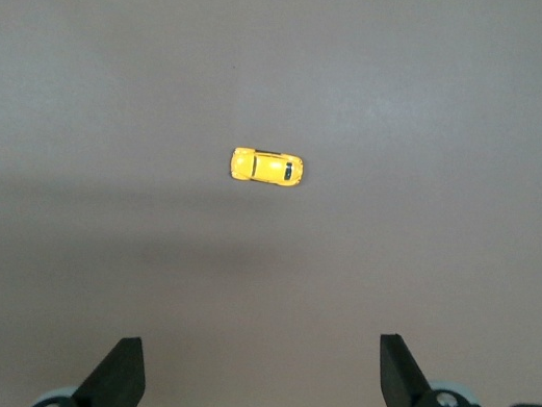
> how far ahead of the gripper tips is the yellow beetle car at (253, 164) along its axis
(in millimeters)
Something like 433 millimeters.
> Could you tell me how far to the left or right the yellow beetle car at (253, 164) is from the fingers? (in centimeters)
Close to 3.8 centimeters to the left.
